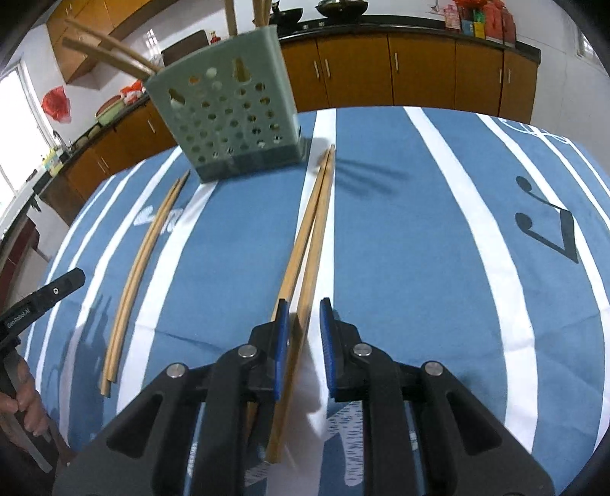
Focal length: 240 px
Operator: How far does the camera sit from the surface at 321,73, in centimeters?
Robot: Roughly 100.2 cm.
Operator: How far does the camera sit from the surface at 288,387, in centimeters?
Robot: Roughly 10.8 cm.
Operator: How far does the camera sit from the surface at 379,364, in centimeters?
Robot: Roughly 7.1 cm.
Operator: How far does the camera sit from the surface at 217,132, in centimeters?
Robot: Roughly 20.1 cm.
Operator: How far does the camera sit from the surface at 424,396, in centimeters?
Robot: Roughly 6.0 cm.
Operator: How far does the camera sit from the surface at 296,197, in centimeters?
Robot: Roughly 19.9 cm.
Operator: what is distance of the surface at 361,226 to the camera
Use centimeters.
Robot: Roughly 16.4 cm.
